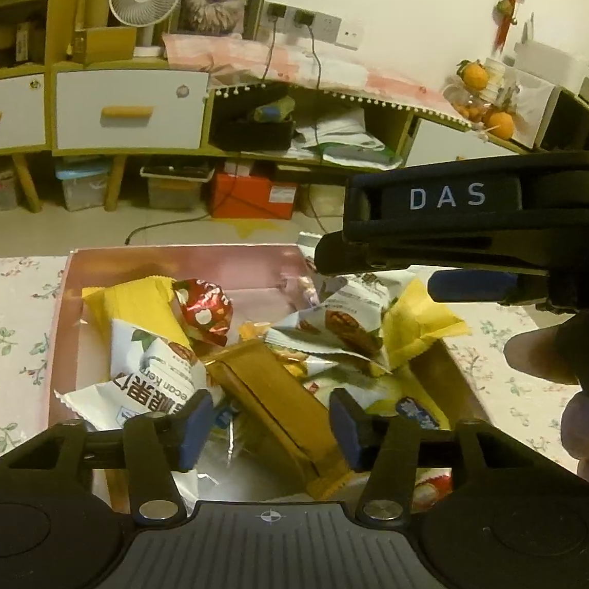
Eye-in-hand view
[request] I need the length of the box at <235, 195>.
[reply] ~228 millimeters
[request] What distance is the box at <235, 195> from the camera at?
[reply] ~990 millimeters
